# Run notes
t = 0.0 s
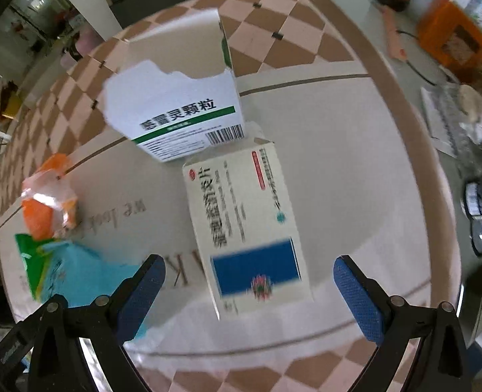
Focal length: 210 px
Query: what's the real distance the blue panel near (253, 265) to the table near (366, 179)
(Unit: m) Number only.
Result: 0.118
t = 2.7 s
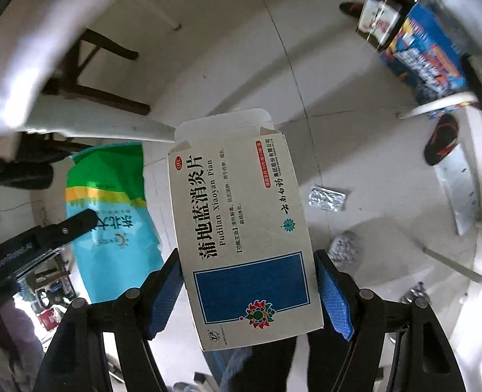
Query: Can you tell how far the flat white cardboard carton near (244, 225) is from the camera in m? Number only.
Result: 0.108
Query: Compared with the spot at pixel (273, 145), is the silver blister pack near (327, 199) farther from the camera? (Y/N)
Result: Y
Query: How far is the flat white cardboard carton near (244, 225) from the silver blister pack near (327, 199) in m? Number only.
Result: 0.566
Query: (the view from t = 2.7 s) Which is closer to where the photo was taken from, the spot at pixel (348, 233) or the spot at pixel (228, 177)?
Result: spot at pixel (228, 177)
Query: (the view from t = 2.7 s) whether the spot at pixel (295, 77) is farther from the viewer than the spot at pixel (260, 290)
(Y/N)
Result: Y
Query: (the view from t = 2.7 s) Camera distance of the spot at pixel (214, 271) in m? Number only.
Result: 0.104
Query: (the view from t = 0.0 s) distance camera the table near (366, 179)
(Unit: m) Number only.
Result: 0.152
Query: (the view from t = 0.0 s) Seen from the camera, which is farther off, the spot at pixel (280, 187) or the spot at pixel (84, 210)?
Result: spot at pixel (84, 210)
